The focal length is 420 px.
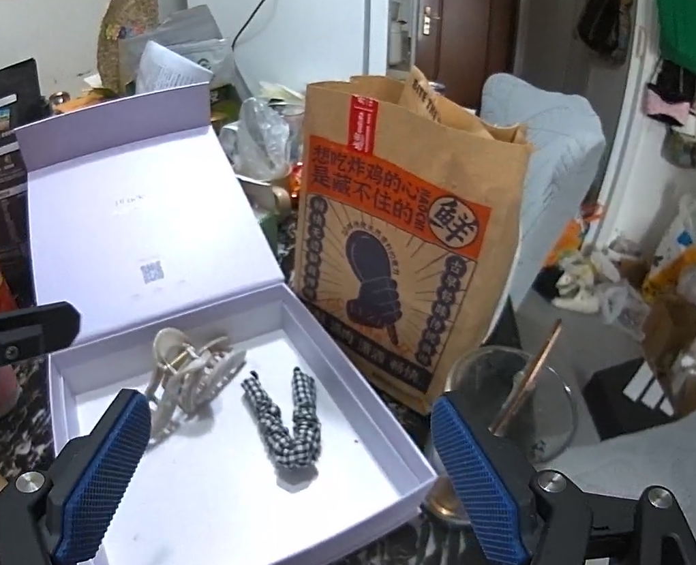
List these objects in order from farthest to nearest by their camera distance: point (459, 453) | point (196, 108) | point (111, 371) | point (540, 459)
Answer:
1. point (196, 108)
2. point (111, 371)
3. point (540, 459)
4. point (459, 453)

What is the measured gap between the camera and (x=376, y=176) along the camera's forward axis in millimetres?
269

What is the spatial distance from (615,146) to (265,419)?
1894 mm

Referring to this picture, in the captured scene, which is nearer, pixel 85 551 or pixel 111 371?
pixel 85 551

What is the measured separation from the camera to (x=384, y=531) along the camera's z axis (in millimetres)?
250

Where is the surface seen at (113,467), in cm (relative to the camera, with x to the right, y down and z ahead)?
(-5.5, 4.6, 8.3)

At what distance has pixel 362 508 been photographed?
0.268m

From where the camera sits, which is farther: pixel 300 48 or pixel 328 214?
pixel 300 48

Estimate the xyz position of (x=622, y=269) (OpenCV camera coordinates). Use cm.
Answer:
(133.2, -5.7, 171.0)

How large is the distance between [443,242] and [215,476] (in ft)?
0.753

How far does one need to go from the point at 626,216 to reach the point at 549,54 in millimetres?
1534

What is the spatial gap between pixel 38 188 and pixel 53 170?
2.8cm

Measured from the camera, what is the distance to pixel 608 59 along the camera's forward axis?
1.582 m

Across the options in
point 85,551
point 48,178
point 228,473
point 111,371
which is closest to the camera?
point 85,551

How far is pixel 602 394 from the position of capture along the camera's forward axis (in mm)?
1157

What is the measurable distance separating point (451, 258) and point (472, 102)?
3.803 meters

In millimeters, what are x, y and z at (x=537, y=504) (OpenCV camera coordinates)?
(43, 47, 75)

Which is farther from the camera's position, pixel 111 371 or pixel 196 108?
pixel 196 108

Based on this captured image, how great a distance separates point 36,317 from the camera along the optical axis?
0.120 m

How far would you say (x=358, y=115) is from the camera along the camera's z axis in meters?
0.253

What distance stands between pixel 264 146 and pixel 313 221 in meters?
0.228

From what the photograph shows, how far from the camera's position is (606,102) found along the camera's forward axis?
167.9 centimetres

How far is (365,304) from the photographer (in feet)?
1.069
